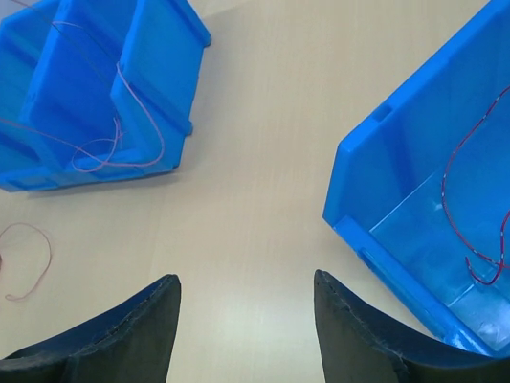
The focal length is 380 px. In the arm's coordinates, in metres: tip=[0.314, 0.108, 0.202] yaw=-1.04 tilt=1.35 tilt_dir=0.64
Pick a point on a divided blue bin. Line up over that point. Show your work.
Divided blue bin: at (50, 78)
Spot straight below the gripper: (355, 343)
Gap right in the image ~ -0.286 m
Gap up in the image ~ 0.303 m
Image right, in the arm's axes = (cos(yaw), sin(yaw)) = (cos(-1.04), sin(-1.04)) = (0.506, -0.862)
Image up, in the arm's axes = (-sin(yaw), cos(yaw)) = (0.862, 0.506)
Move = gap right * image right + gap up * image up = -0.286 * (0.506, -0.862) + 0.303 * (0.862, 0.506) = (0.116, 0.400) m
Goal = tip + move = (0.314, 0.108) + (0.116, 0.400) = (0.430, 0.508) m
Distance to move = sqrt(0.116**2 + 0.400**2) = 0.416 m
Already lined up (within 0.02 m)? 0.416 >= 0.02, so no
